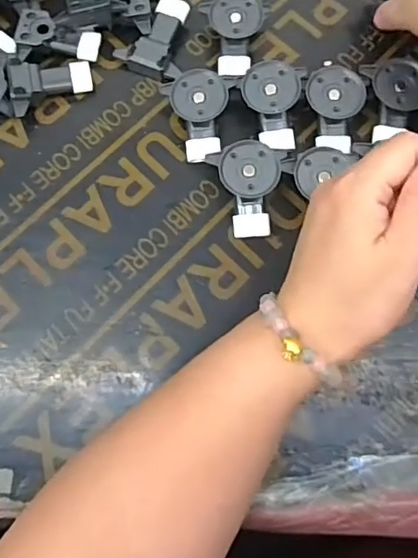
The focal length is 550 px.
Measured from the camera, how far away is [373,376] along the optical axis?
388mm

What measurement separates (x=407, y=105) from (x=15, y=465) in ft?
1.22

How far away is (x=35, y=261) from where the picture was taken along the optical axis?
1.293ft

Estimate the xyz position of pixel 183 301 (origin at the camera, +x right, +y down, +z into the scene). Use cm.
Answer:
(-1.9, 1.3, 39.3)

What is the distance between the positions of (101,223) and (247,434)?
0.616 feet

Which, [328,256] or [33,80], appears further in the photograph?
[33,80]

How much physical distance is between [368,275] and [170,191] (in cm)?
18.2

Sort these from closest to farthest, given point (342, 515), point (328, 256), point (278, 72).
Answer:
point (328, 256) < point (342, 515) < point (278, 72)

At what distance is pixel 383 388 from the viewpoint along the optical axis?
38.6cm

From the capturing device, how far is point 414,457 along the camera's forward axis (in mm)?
379

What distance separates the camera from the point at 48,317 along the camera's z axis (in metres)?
0.39

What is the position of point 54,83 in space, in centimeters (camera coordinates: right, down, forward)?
(-12.3, -15.6, 41.0)

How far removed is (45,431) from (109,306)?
0.09 metres

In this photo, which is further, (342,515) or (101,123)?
(101,123)

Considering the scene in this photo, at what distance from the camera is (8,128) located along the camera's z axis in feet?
1.36

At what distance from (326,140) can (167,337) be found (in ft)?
0.61

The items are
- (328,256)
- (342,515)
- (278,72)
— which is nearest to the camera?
(328,256)

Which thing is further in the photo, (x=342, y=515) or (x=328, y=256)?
(x=342, y=515)

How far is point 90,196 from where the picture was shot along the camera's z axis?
406 mm

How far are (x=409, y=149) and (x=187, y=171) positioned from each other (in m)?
0.18

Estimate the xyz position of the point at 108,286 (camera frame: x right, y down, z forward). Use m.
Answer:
(-0.074, 0.003, 0.394)

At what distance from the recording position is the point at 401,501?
36.5cm

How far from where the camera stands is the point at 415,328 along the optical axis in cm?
39.5
